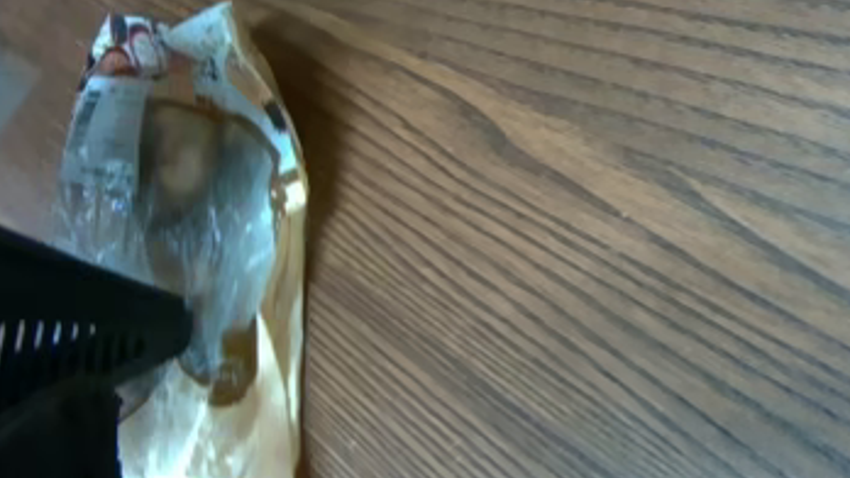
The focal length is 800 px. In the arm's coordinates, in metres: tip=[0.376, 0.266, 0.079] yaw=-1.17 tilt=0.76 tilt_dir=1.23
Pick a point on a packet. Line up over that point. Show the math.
Packet: pixel (179, 210)
Where the gripper would land: (773, 316)
Offset right in the picture: about -0.184 m
Offset up in the picture: about 0.017 m
Picture right, in the arm's axes = (cos(yaw), sin(yaw)) = (cos(-1.17), sin(-1.17)) = (0.390, -0.921)
Picture up, in the arm's axes = (-sin(yaw), cos(yaw)) = (0.921, 0.390)
Move = offset right * picture right + offset up * picture up = -0.184 * (0.390, -0.921) + 0.017 * (0.921, 0.390) = (-0.056, 0.176) m
Target = tip + move = (0.376, 0.266) + (-0.056, 0.176) = (0.320, 0.442) m
Distance to move = sqrt((-0.056)^2 + 0.176^2) = 0.185 m
Lined up to begin with (within 0.02 m)? 0.185 >= 0.02, so no
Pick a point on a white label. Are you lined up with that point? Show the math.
White label: pixel (108, 118)
Where the gripper would land: (773, 316)
Offset right in the picture: about -0.210 m
Offset up in the picture: about 0.047 m
Picture right, in the arm's axes = (cos(yaw), sin(yaw)) = (cos(-1.17), sin(-1.17)) = (0.390, -0.921)
Picture up, in the arm's axes = (-sin(yaw), cos(yaw)) = (0.921, 0.390)
Move = offset right * picture right + offset up * picture up = -0.210 * (0.390, -0.921) + 0.047 * (0.921, 0.390) = (-0.039, 0.212) m
Target = tip + move = (0.376, 0.266) + (-0.039, 0.212) = (0.337, 0.478) m
Distance to move = sqrt((-0.039)^2 + 0.212^2) = 0.216 m
Lined up (within 0.02 m)? 0.216 >= 0.02, so no
